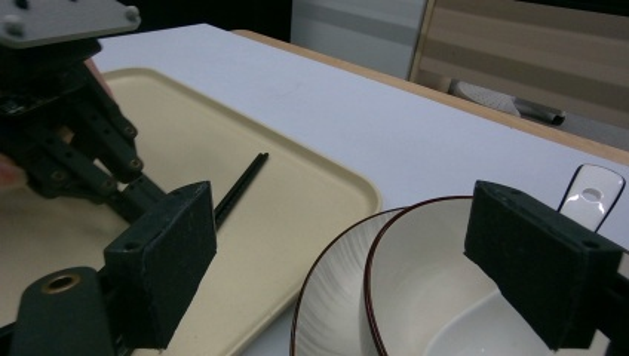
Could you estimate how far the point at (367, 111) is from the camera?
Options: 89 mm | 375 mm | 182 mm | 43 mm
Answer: 375 mm
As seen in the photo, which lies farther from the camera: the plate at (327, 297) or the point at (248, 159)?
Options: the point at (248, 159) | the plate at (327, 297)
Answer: the point at (248, 159)
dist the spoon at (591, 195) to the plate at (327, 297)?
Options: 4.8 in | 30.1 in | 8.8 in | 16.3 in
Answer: 4.8 in
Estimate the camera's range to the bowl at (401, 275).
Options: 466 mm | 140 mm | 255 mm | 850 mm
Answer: 140 mm
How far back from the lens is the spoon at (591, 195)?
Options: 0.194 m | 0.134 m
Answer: 0.134 m
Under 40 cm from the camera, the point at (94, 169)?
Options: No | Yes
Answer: Yes
